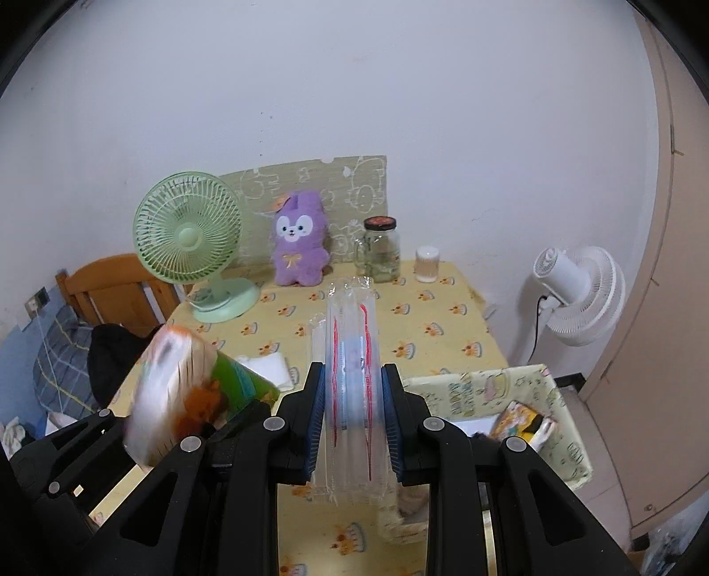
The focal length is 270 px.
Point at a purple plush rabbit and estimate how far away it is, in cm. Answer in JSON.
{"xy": [300, 248], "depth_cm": 60.5}
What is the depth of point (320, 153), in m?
0.578
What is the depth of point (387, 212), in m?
0.658
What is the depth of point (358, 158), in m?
0.586
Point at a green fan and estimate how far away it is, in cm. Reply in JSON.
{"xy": [188, 235], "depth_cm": 40.0}
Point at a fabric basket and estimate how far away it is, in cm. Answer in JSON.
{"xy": [572, 426], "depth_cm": 18.4}
